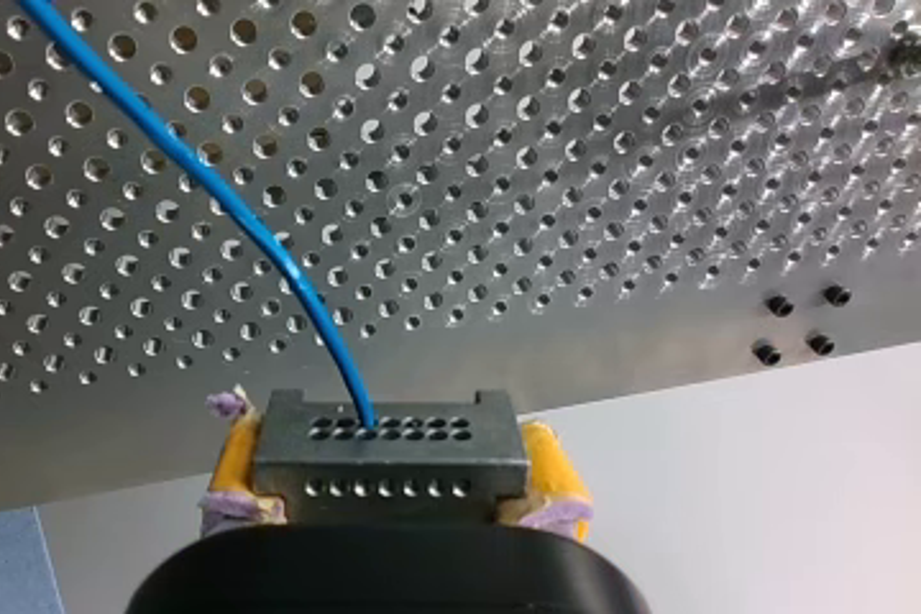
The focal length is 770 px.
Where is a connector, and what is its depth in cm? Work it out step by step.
Position in the image: (387, 448)
Edges: (254, 454), (525, 458)
Size in pixels = sqrt((525 - 254)**2 + (458 - 454)**2) = 271 px
Actual size ~ 4.3 cm
Distance from the camera = focal length * actual size / size in pixels = 770 * 4.3 / 271 = 12.2 cm
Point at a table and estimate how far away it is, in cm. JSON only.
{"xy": [633, 193], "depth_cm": 32.2}
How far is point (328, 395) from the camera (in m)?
0.36
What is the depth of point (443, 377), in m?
0.36
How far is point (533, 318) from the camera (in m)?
0.35
